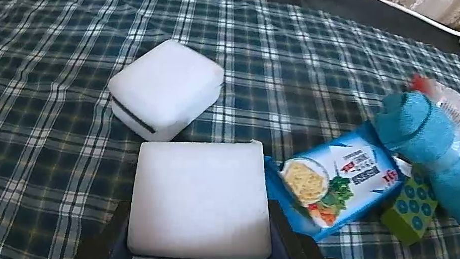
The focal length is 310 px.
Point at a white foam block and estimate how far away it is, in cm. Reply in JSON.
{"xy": [198, 210], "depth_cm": 10.5}
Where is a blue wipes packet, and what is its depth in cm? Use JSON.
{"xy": [329, 185], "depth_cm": 15.2}
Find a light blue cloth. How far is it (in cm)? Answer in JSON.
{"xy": [410, 124], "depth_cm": 13.7}
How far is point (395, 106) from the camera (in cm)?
14.5
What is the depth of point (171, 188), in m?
0.109
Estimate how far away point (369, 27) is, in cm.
32.8
